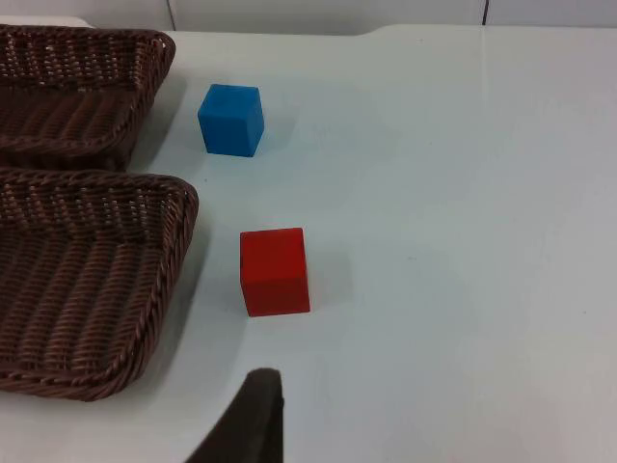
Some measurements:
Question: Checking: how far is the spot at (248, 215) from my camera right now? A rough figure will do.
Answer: 21 in

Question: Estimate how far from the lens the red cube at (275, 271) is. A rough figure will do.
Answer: 17 in

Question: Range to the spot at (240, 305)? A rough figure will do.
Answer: 19 in

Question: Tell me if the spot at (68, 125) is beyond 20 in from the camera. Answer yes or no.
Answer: Yes

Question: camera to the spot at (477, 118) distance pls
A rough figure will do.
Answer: 24 in

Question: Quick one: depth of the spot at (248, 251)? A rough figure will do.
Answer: 18 in

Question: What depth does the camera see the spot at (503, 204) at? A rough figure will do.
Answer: 21 in

